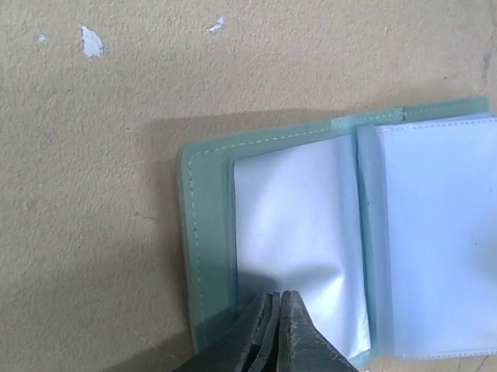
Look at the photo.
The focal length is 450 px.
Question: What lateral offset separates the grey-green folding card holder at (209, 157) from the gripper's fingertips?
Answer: Left 0.020 meters.

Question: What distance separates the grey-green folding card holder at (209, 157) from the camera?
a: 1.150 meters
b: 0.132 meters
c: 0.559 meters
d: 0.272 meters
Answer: b: 0.132 meters

